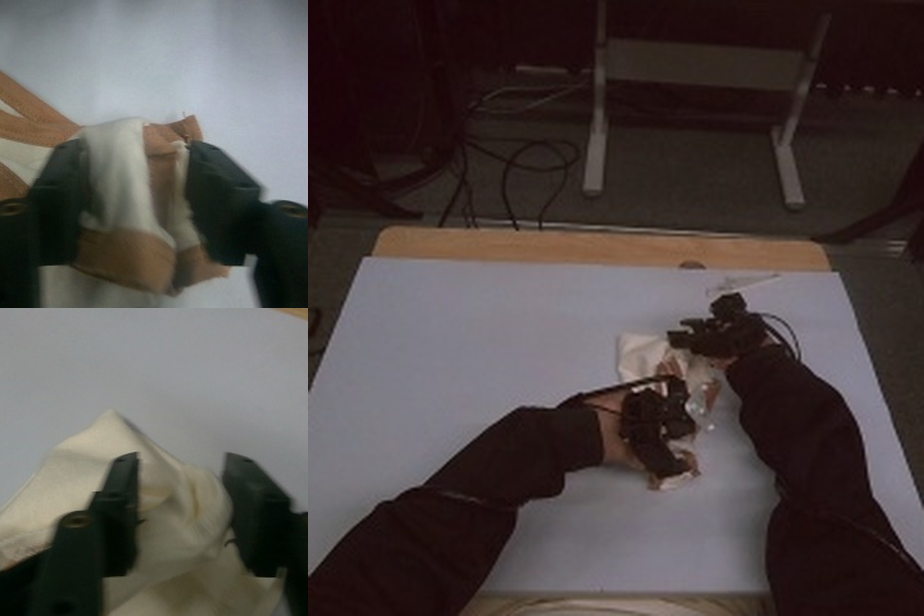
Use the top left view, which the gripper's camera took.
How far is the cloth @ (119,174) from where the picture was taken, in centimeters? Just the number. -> 10
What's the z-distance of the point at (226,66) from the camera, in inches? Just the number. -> 6
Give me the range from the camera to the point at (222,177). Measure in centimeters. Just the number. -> 8
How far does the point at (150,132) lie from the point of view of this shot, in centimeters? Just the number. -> 12
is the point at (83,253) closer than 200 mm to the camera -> yes
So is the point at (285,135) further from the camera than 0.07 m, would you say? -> yes
